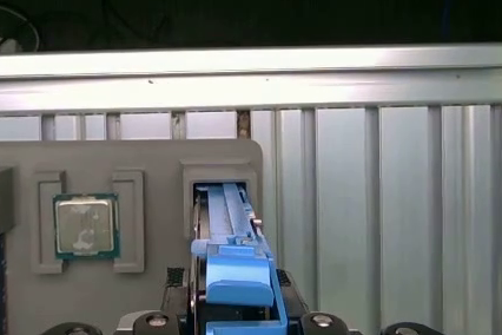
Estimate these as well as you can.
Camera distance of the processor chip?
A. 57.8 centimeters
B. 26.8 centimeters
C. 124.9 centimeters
B

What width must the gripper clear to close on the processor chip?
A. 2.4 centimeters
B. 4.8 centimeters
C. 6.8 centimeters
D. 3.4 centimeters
D

